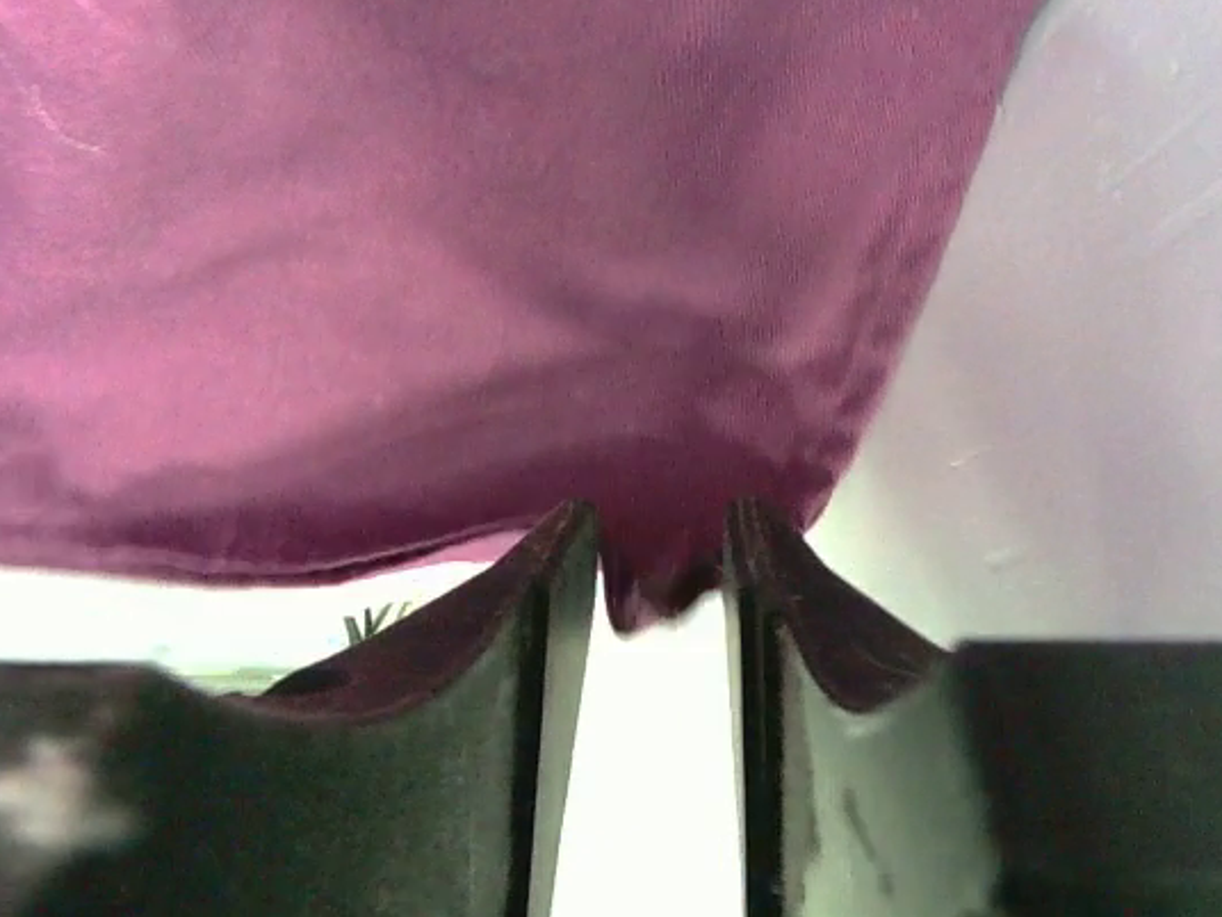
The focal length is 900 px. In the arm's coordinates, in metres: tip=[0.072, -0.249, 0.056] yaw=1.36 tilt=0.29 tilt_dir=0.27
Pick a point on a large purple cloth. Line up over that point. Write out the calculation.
Large purple cloth: at (434, 197)
Going straight down, the gripper lands at: (651, 460)
Gap right in the picture ≈ -0.026 m
Gap up in the picture ≈ 0.040 m
Picture right, in the arm's axes = (cos(yaw), sin(yaw)) = (cos(1.36), sin(1.36)) = (0.209, 0.978)
Picture up, in the arm's axes = (-sin(yaw), cos(yaw)) = (-0.978, 0.209)
Move = gap right · picture right + gap up · picture up = -0.026 · (0.209, 0.978) + 0.040 · (-0.978, 0.209) = (-0.045, -0.017) m
Target = tip + move = (0.072, -0.249) + (-0.045, -0.017) = (0.027, -0.266) m
Length of the move = √((-0.045)² + (-0.017)²) = 0.048 m
Lined up before the move (within 0.02 m)? 0.048 ≥ 0.02, so no
